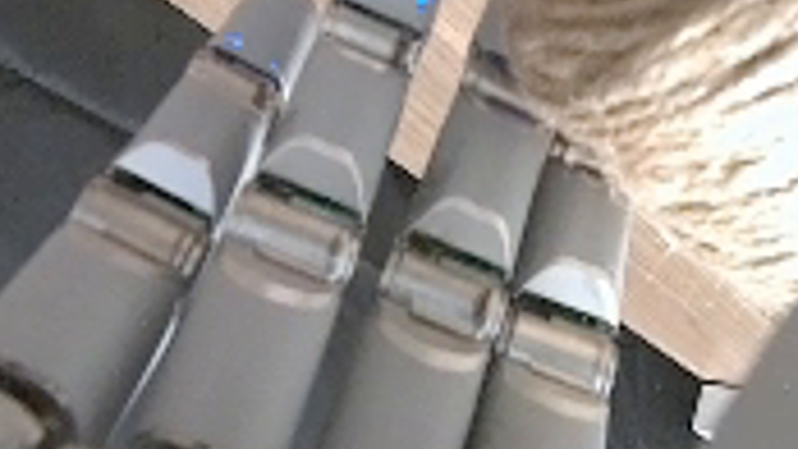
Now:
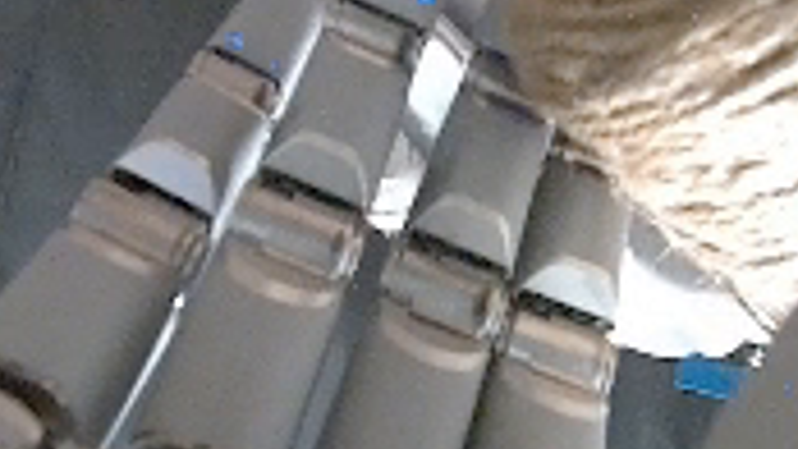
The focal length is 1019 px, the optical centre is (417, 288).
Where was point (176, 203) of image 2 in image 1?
on the gripper
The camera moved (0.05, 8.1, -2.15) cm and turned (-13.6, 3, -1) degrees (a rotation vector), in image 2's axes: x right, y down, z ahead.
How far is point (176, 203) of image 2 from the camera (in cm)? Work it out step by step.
Match in image 1: it moves with the camera, so can't triangulate
Depth by eye ≈ 11.4 cm
